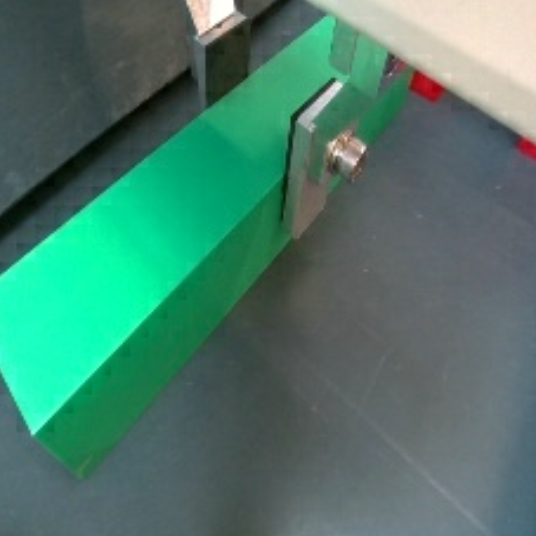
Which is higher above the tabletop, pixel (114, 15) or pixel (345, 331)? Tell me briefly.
It's pixel (114, 15).
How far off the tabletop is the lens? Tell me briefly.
It's 12.1 centimetres up.
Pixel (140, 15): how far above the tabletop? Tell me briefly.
Its height is 3.0 centimetres.
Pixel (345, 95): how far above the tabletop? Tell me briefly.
It's 4.9 centimetres up.
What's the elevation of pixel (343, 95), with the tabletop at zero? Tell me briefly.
It's 4.9 centimetres up.
